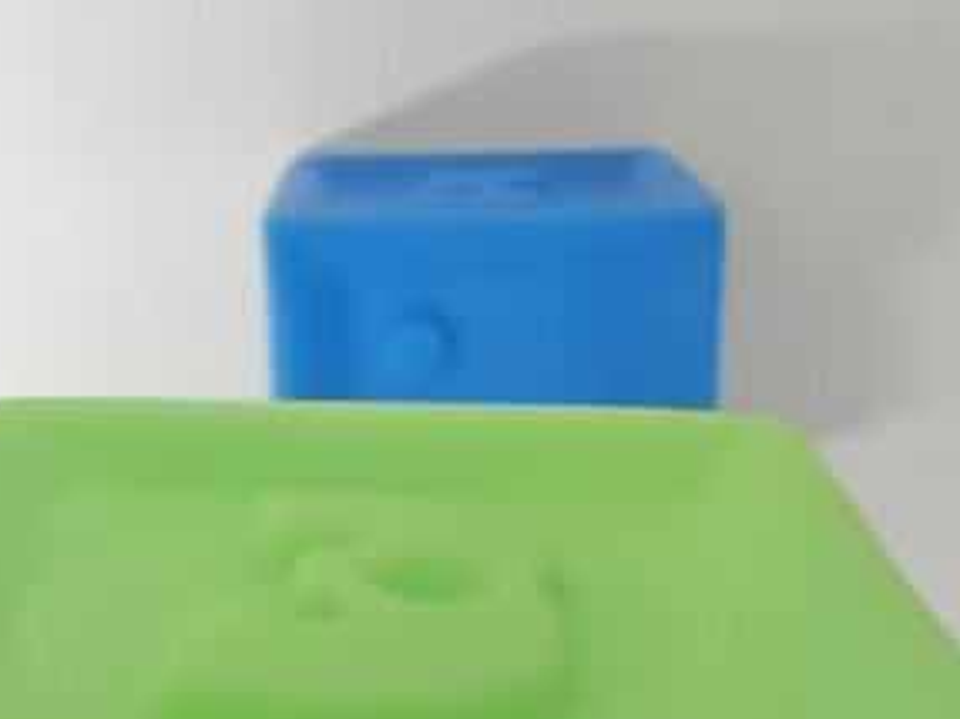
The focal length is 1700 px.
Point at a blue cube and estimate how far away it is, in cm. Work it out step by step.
Position in the image: (521, 280)
Edges: (270, 277), (720, 277)
Apparent size = 720 - 270 = 450 px
Physical size ≈ 5.2 cm
Depth = focal length · physical size / apparent size = 1700 · 5.2 / 450 = 19.6 cm
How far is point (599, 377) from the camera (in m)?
0.198
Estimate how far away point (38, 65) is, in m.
0.238
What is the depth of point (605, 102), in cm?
23.9
